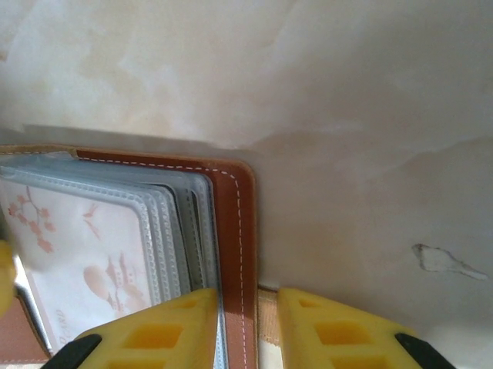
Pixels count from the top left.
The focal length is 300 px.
**the wallet @ (229, 178) less than 0.02 metres from the end effector fingertips
Reply YES or NO.**
NO

